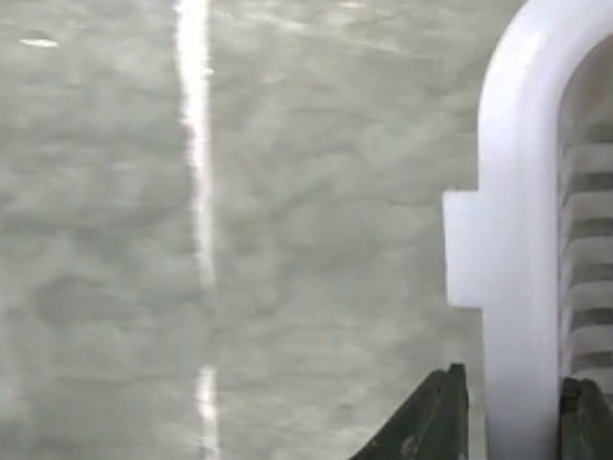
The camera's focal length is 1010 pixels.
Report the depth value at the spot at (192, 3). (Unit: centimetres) 16.5 centimetres.
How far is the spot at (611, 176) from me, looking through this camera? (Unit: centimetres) 14.2 centimetres.
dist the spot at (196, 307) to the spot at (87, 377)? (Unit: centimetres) 2.4 centimetres.
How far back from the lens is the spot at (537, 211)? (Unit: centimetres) 12.6 centimetres.
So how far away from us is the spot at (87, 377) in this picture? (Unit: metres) 0.185 metres.
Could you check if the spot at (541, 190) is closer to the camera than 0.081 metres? Nope.
